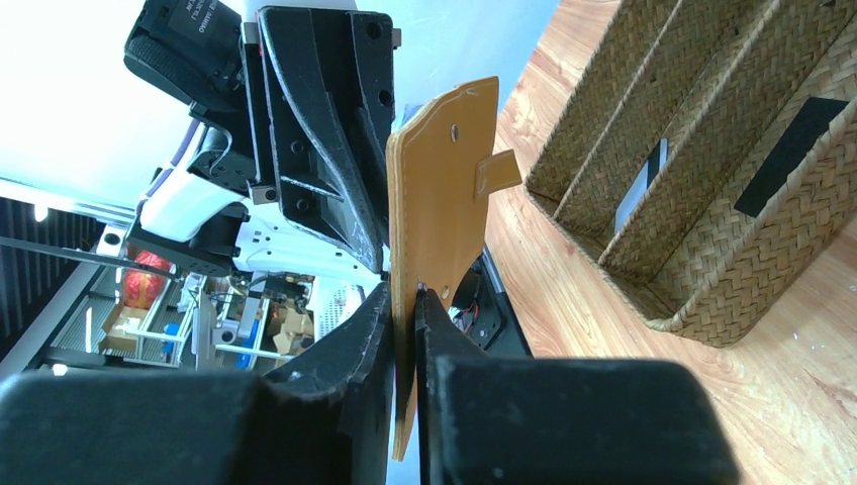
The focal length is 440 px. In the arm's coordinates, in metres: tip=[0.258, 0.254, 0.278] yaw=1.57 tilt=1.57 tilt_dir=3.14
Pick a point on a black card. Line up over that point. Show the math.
Black card: at (790, 154)
Spot straight below the gripper: (835, 411)
Gap right in the picture ≈ 0.062 m (measured in the arm's xy plane; from this camera angle, the point appears left of the landing spot)
Gap up in the picture ≈ 0.152 m
Picture right, in the arm's axes = (cos(yaw), sin(yaw)) = (cos(1.57), sin(1.57)) = (0.001, 1.000)
Picture up, in the arm's axes = (-sin(yaw), cos(yaw)) = (-1.000, 0.001)
Move = gap right × picture right + gap up × picture up = 0.062 × (0.001, 1.000) + 0.152 × (-1.000, 0.001) = (-0.152, 0.062) m
Goal = tip + move = (0.258, 0.254) + (-0.152, 0.062) = (0.106, 0.316) m
Length of the move = √((-0.152)² + 0.062²) = 0.164 m
Lined up already (within 0.02 m)? 0.164 ≥ 0.02, so no
